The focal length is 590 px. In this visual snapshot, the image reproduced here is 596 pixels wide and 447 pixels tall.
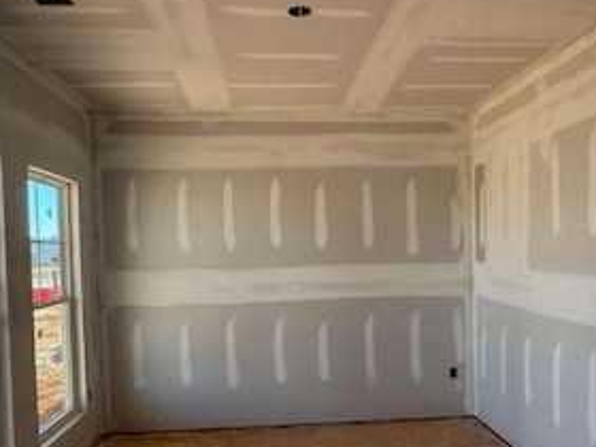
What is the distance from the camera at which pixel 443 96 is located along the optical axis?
4587 millimetres

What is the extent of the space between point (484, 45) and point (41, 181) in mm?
2916

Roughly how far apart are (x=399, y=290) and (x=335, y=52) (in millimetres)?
2282

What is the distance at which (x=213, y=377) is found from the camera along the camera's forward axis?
4.89m

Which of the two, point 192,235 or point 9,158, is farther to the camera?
point 192,235

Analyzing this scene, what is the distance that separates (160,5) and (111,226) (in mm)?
2476

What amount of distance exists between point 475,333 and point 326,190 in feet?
5.79

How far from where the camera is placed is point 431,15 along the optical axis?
2976mm

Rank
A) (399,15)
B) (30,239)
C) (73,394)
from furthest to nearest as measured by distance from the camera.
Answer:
(73,394) > (30,239) > (399,15)

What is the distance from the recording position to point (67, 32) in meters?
3.21

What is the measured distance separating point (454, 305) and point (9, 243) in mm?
3477

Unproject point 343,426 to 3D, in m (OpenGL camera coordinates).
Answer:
(0.40, -1.72, -4.85)

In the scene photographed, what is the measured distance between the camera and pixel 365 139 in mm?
5070

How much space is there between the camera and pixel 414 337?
5037 mm

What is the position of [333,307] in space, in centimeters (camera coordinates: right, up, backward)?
(31, -73, -499)

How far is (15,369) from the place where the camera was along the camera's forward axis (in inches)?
128

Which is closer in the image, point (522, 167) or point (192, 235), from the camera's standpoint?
point (522, 167)

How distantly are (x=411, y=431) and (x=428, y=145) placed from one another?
7.86 feet

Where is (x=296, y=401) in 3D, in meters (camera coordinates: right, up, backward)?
(0.00, -1.52, -4.93)

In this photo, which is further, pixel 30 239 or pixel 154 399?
pixel 154 399

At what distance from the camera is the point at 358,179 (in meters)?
5.05

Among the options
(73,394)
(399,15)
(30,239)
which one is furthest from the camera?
(73,394)

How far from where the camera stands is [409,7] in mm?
2874
